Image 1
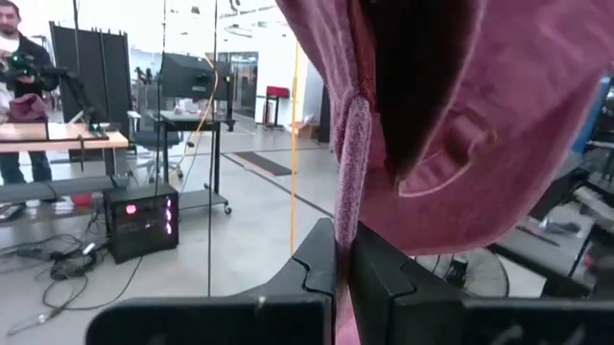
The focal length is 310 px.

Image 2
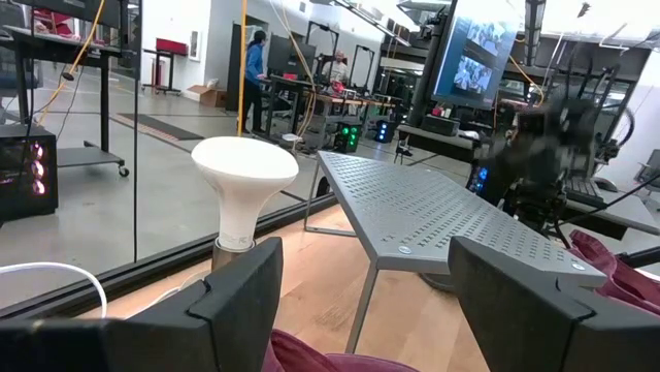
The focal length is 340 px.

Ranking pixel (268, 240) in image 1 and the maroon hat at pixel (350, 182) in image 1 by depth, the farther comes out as pixel (268, 240) in image 1.
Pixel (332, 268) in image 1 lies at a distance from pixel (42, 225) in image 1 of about 3.159 m.
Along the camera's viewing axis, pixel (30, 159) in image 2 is 1.802 m out.
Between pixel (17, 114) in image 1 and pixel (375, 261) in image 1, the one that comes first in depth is pixel (375, 261) in image 1.
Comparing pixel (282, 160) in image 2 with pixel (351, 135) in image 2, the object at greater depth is pixel (351, 135) in image 2.
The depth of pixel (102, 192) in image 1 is 2.132 m.
